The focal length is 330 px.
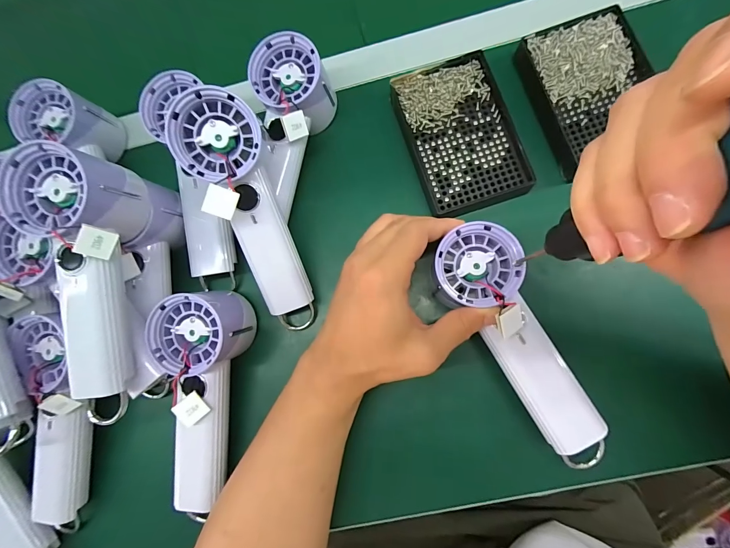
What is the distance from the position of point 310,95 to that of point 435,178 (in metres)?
0.129

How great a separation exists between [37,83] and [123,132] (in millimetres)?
69

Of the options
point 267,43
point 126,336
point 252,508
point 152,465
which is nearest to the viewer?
point 252,508

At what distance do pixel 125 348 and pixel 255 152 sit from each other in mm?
176

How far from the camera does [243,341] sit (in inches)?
11.24

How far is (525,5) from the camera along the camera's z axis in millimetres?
307

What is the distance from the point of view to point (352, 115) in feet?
1.107

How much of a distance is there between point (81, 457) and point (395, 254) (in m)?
0.326

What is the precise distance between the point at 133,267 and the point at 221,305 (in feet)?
0.264

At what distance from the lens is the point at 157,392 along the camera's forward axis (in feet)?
1.019

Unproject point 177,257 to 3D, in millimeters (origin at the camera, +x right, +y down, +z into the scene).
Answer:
(-179, -16, 319)

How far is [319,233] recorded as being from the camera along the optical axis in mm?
321

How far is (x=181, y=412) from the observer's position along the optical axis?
256 mm

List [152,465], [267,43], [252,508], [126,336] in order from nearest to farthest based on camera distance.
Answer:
1. [252,508]
2. [126,336]
3. [267,43]
4. [152,465]

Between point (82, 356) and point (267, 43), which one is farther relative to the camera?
point (267, 43)

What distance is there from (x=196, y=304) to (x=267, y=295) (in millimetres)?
54

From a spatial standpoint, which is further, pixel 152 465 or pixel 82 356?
pixel 152 465

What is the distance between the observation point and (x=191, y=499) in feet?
0.904

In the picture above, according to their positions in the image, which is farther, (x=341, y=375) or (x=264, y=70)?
(x=264, y=70)

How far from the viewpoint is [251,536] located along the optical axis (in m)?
0.222

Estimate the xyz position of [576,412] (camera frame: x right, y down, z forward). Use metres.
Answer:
(0.149, 0.097, 0.234)

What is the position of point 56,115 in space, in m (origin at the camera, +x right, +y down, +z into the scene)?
(-0.282, -0.145, 0.304)

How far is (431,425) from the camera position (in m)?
0.288
